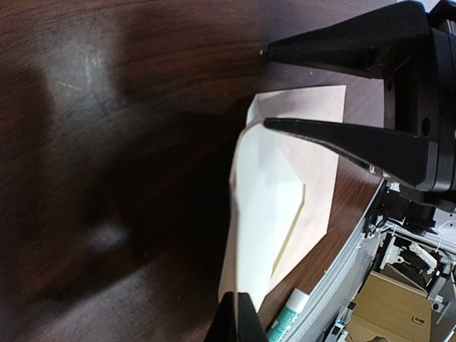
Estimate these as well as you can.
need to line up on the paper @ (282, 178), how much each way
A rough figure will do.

3 cm to the right and 2 cm up

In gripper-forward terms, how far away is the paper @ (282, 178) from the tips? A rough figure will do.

Around 8 cm

